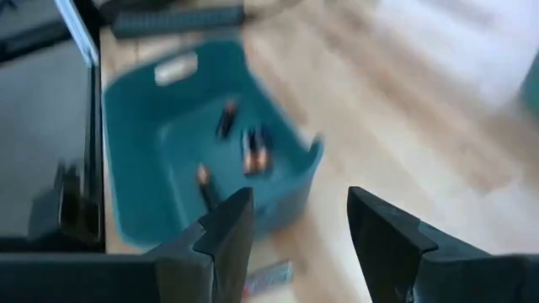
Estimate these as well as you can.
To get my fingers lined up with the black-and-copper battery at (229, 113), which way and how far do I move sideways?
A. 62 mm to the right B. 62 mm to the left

B.

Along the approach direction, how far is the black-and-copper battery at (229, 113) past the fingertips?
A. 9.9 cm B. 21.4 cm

B.

